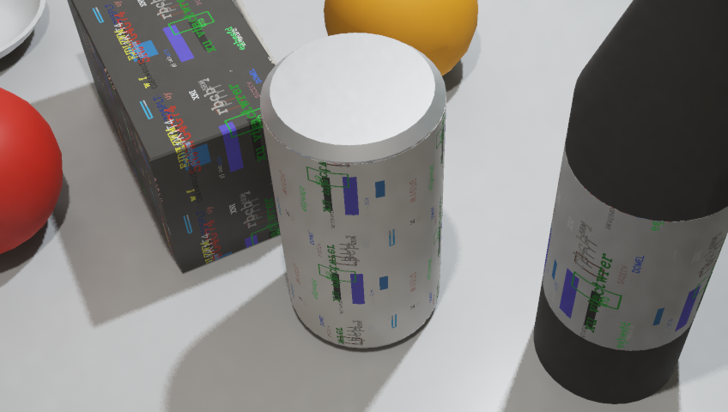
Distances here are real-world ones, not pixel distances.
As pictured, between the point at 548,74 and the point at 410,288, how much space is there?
7.36 inches

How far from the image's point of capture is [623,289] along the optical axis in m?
0.338

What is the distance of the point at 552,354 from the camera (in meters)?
0.393

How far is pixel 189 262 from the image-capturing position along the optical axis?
0.442 meters

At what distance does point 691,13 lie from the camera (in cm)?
26.5

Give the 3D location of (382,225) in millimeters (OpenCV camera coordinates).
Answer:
(7, 7, 352)

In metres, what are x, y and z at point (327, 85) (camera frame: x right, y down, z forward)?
(-0.013, -0.042, 0.344)

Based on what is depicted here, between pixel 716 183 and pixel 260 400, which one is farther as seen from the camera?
pixel 260 400

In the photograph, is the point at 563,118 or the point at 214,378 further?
the point at 563,118

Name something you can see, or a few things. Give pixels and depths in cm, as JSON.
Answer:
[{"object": "box", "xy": [187, 116], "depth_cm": 40.4}]

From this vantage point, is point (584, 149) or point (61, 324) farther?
point (61, 324)

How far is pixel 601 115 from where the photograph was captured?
297 millimetres

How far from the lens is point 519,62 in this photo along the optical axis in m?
0.531

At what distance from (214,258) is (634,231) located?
0.206 m

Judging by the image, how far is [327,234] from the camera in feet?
1.171

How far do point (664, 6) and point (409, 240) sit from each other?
135 mm

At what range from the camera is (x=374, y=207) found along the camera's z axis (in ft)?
1.127

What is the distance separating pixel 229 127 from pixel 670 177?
18.2 centimetres
